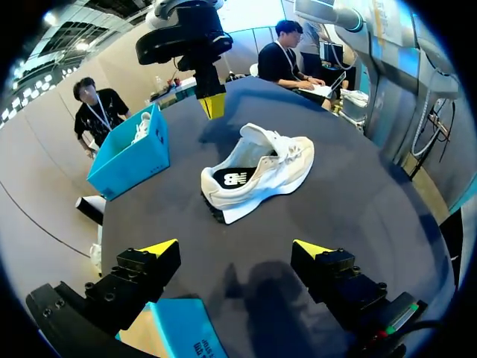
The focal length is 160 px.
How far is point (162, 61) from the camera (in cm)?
14.1
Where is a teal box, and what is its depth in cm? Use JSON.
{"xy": [123, 164], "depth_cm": 40.7}
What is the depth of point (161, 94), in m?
1.460
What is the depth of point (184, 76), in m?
1.809
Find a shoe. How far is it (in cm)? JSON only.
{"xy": [267, 164], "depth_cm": 27.3}
